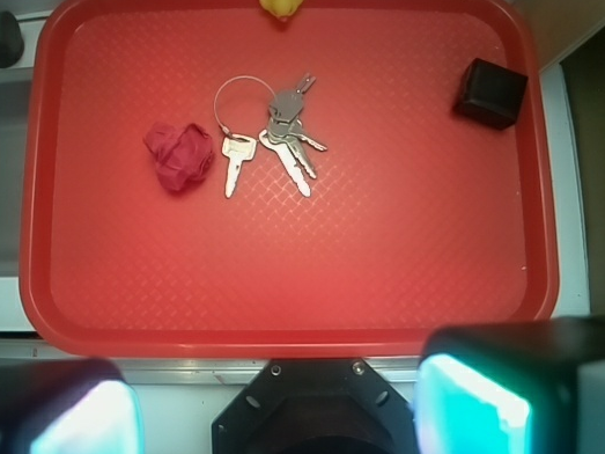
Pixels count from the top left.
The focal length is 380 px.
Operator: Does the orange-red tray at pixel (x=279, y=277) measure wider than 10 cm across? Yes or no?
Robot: Yes.
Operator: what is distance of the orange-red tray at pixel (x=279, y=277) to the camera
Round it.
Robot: Roughly 29 cm.
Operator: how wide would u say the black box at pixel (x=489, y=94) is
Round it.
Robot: Roughly 5 cm.
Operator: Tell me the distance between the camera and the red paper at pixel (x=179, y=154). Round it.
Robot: Roughly 27 cm.
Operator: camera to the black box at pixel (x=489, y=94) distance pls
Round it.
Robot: Roughly 29 cm.
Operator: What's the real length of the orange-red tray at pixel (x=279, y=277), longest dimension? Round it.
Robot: Roughly 41 cm.
